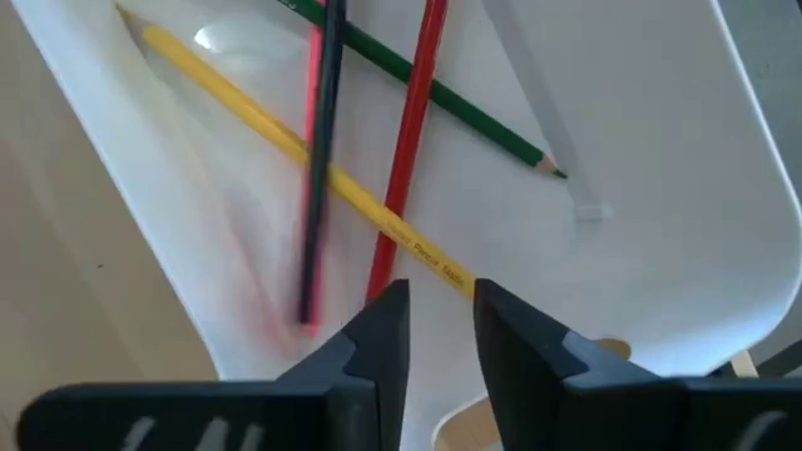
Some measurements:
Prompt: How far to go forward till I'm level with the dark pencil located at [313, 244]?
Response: ~1.8in

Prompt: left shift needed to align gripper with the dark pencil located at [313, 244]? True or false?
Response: true

